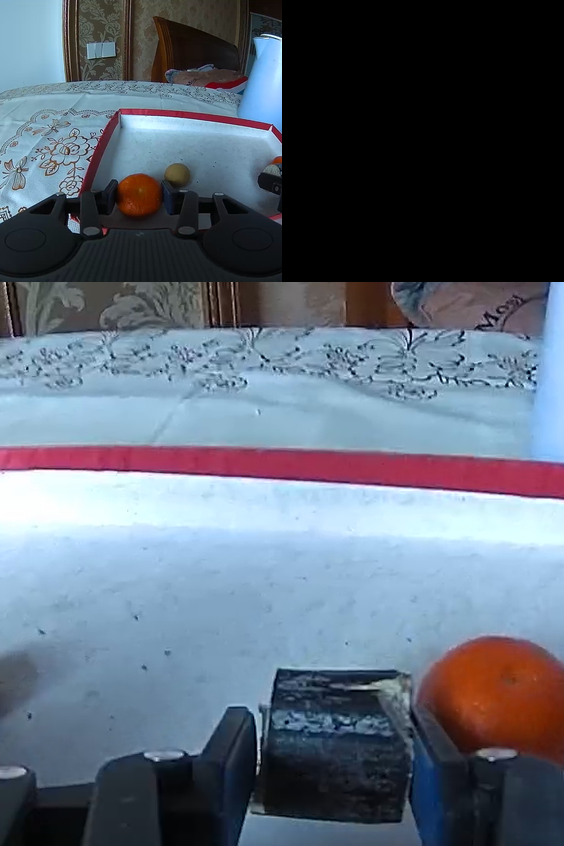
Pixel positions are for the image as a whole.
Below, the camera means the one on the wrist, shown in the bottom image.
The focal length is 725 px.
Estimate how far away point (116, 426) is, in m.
0.40
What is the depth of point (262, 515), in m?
0.28
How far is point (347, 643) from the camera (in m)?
0.23
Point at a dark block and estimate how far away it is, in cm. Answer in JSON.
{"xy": [335, 757], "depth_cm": 12.4}
